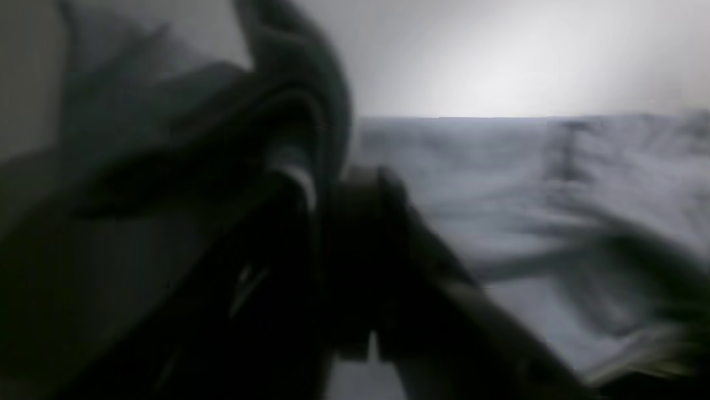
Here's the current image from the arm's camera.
Which is the more distant of the spot at (415, 71) and the spot at (23, 138)?
the spot at (415, 71)
